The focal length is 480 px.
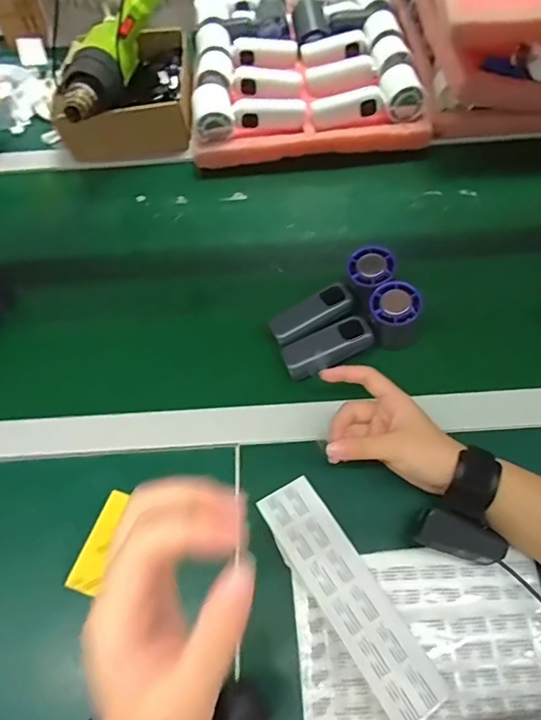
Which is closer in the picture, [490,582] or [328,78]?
[490,582]

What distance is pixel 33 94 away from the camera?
2.479ft

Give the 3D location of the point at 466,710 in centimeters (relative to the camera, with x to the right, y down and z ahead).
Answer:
(14.7, 26.3, 35.2)

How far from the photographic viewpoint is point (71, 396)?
0.67 metres

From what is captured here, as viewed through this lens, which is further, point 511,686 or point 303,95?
point 303,95

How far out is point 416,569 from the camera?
405 mm

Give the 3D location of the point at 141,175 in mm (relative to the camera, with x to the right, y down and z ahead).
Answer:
(-181, -260, 677)

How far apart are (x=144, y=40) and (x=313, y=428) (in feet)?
2.17

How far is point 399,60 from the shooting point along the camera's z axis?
0.66 metres

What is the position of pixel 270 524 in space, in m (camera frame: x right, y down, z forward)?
(0.001, 0.144, 0.417)

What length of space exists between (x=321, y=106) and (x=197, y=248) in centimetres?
26.3

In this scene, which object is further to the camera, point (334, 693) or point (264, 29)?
point (264, 29)

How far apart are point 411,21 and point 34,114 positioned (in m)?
0.61

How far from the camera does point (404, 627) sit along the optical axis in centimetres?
37.2

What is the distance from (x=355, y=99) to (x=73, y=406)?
57.4cm

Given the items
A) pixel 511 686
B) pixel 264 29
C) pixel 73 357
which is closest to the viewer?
pixel 511 686

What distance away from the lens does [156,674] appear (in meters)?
0.19

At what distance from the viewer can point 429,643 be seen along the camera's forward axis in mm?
375

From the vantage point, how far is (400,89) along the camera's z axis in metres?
0.63

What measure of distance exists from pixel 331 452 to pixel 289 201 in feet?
1.23

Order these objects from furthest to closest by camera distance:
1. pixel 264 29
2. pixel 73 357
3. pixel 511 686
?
pixel 264 29
pixel 73 357
pixel 511 686

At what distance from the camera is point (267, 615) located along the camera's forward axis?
0.40 meters

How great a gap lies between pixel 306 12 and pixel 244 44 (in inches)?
4.14
